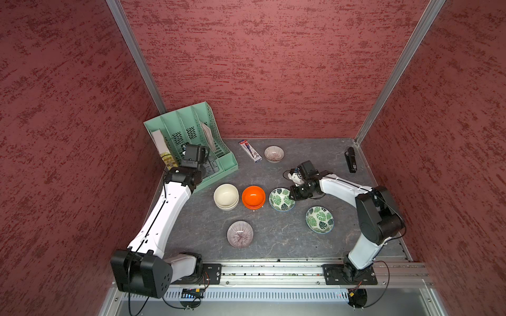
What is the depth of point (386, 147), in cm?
101.1
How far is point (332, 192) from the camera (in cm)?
63.9
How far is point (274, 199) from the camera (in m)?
0.949
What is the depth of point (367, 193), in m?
0.523
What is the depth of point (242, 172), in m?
1.079
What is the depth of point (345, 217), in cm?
91.5
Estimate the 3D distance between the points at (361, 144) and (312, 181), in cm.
75.6
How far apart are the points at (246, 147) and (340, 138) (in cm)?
61.2
